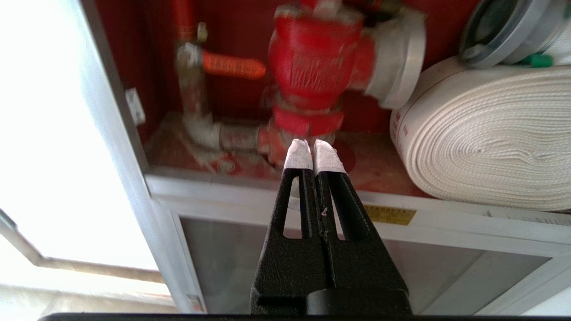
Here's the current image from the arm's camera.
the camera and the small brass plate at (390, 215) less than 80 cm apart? Yes.
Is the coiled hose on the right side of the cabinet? Yes
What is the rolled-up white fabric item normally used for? Carrying water to fight fires
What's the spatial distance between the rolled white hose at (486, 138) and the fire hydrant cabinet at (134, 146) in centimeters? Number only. 44.0
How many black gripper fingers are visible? Two
